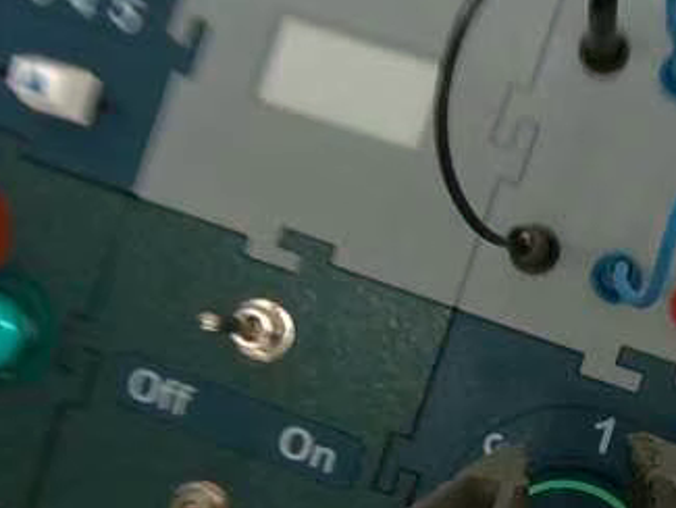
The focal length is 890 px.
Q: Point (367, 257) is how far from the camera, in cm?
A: About 24.7cm.
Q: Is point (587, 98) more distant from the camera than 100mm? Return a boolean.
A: true
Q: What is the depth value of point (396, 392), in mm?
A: Roughly 241mm.
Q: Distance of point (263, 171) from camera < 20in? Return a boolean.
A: true
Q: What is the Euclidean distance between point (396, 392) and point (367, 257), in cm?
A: roughly 3.8cm
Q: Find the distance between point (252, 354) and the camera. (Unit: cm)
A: 25.3cm.
